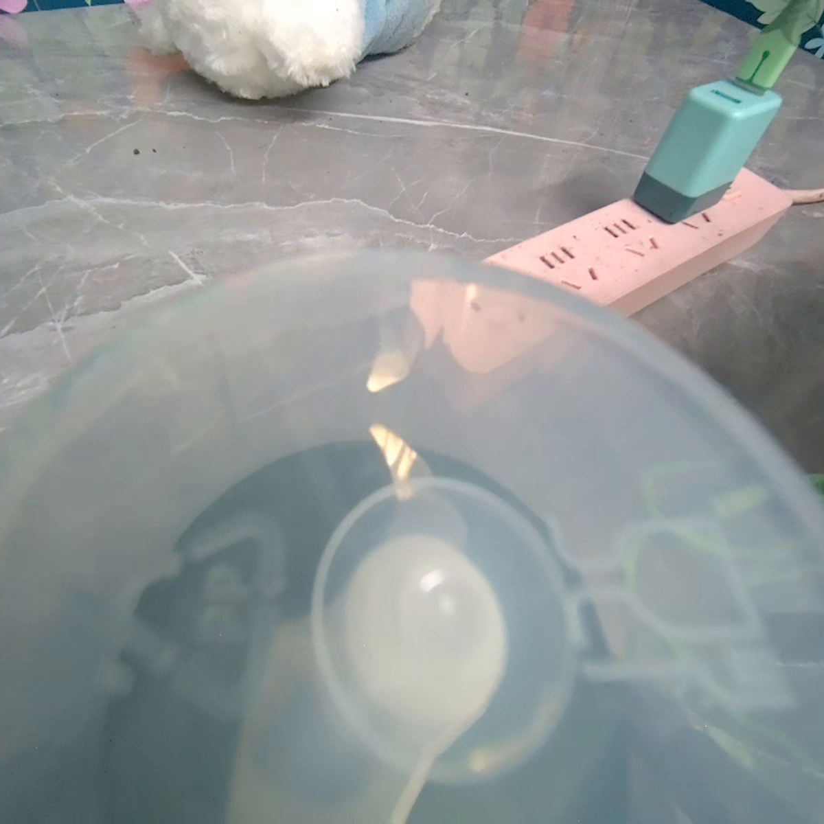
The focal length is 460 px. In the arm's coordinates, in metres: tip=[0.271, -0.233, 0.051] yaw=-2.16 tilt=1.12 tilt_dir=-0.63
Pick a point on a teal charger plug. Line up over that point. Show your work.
Teal charger plug: pixel (724, 118)
Going straight down, the gripper lands at: (367, 703)
Offset right in the picture: about 0.140 m
Offset up in the picture: about 0.187 m
Picture right, in the arm's axes = (cos(yaw), sin(yaw)) = (cos(-2.16), sin(-2.16)) = (-0.556, -0.831)
Picture up, in the arm's axes = (-sin(yaw), cos(yaw)) = (0.831, -0.556)
Move = offset right * picture right + offset up * picture up = 0.140 * (-0.556, -0.831) + 0.187 * (0.831, -0.556) = (0.078, -0.220) m
Target = tip + move = (0.271, -0.233) + (0.078, -0.220) = (0.349, -0.453) m
Length of the move = sqrt(0.078^2 + (-0.220)^2) = 0.233 m
Lined up before moving (within 0.02 m)? 0.233 >= 0.02, so no
